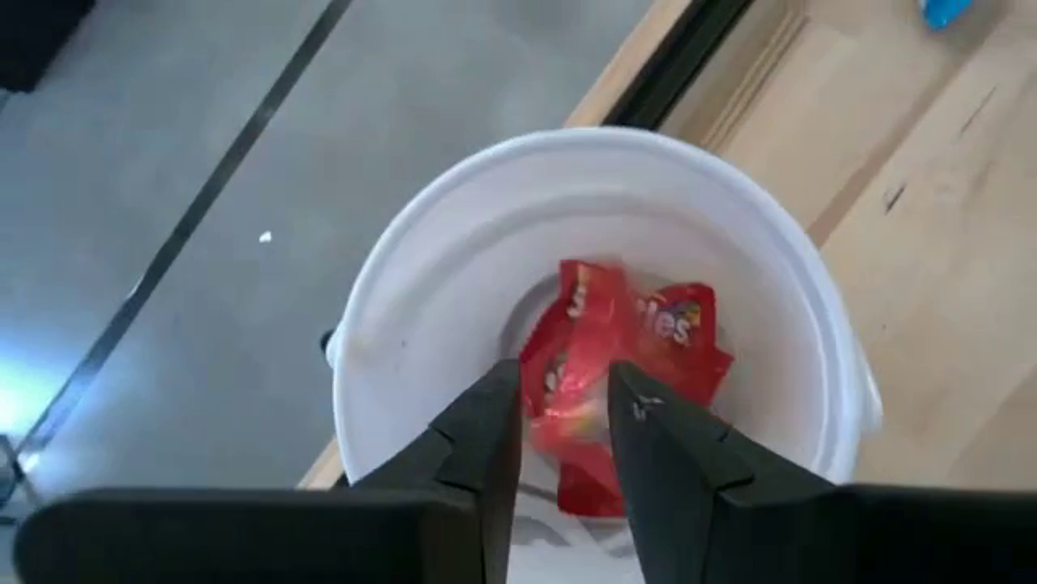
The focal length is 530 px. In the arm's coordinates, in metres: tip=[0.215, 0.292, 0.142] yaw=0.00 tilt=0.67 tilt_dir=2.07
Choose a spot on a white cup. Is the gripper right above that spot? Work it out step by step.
White cup: pixel (405, 278)
Spot straight below the gripper: (659, 404)
Error right in the picture ≈ -0.067 m
Error up in the picture ≈ 0.040 m
Picture right, in the arm's axes = (cos(yaw), sin(yaw)) = (cos(0.00), sin(0.00)) = (1.000, 0.000)
Picture up, in the arm's axes = (-sin(yaw), cos(yaw)) = (0.000, 1.000)
Move = error right × picture right + error up × picture up = -0.067 × (1.000, 0.000) + 0.040 × (0.000, 1.000) = (-0.067, 0.040) m
Target = tip + move = (0.215, 0.292) + (-0.067, 0.040) = (0.148, 0.332) m
Length of the move = √((-0.067)² + 0.040²) = 0.078 m
Lined up (within 0.02 m)? 0.078 ≥ 0.02, so no
